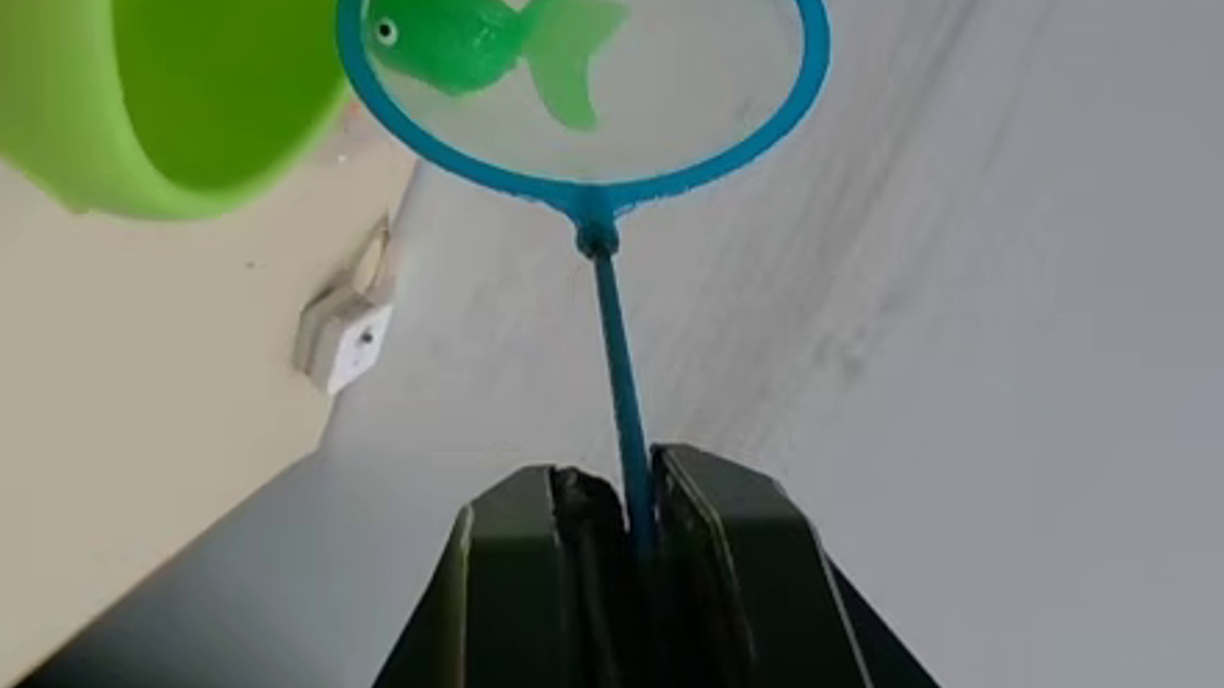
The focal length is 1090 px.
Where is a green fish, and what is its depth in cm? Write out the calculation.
Location: (451, 34)
Endpoints: (381, 63), (607, 39)
Size in pixels = √((607 − 381)² + (63 − 39)²) = 227 px
Actual size ≈ 3.7 cm
Distance = focal length × actual size ÷ size in pixels = 1090 × 3.7 ÷ 227 = 17.8 cm
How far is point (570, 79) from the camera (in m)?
0.173
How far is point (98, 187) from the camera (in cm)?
18.0
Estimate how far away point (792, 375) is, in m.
0.633
